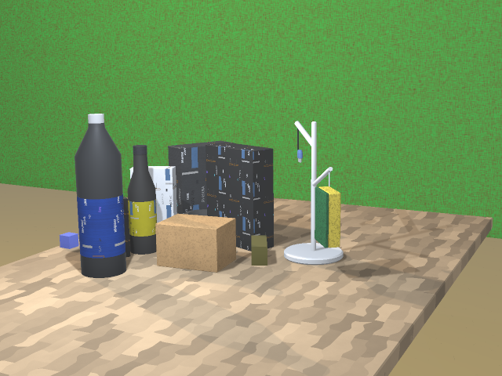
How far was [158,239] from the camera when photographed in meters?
1.433

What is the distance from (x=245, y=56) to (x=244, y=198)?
11.489 feet

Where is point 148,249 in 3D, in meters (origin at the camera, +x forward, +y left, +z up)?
(1.531, 0.220, -0.132)

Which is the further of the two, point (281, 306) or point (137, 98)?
point (137, 98)

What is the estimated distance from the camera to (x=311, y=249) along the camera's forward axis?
149.1 cm

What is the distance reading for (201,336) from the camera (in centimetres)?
108.6

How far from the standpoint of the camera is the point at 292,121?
482.3 centimetres

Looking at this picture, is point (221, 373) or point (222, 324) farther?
point (222, 324)

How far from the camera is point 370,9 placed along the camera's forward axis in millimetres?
4432

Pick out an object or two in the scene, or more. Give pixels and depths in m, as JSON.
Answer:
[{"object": "bottle", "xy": [142, 205], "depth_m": 1.509}, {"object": "box", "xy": [241, 189], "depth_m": 1.537}]

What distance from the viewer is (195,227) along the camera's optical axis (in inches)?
55.00

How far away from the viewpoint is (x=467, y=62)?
165.52 inches

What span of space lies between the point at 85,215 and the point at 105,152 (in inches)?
4.96

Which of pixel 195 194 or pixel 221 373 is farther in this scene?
pixel 195 194

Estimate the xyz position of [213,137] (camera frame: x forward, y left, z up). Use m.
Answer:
(5.151, 0.269, 0.365)

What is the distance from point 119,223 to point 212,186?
298mm

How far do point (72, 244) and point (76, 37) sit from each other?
4344mm

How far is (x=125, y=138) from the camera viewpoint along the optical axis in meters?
5.547
